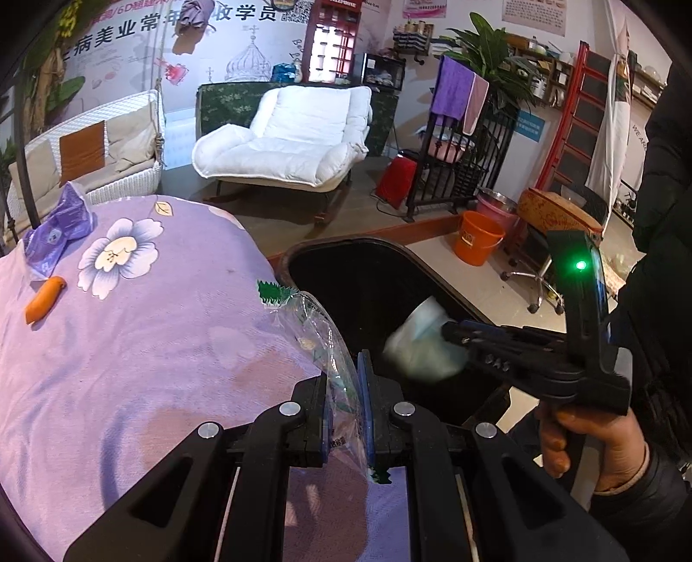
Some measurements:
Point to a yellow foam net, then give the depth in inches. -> This photo doesn't show any yellow foam net.
Where in the image can you see an orange bucket? -> <478, 242>
At which pixel can you see a white lounge chair, and how far away, in inches? -> <286, 134>, 57.0 inches
I'd like the distance from the camera to the purple floral tablecloth at <130, 346>. I need it in inches. -> 6.5 inches
Range to the bin at <346, 277>? I need it in inches. -> 16.6 inches
Estimate the distance between the camera and the spot at <331, 344>. I need it in inches. -> 4.1 inches
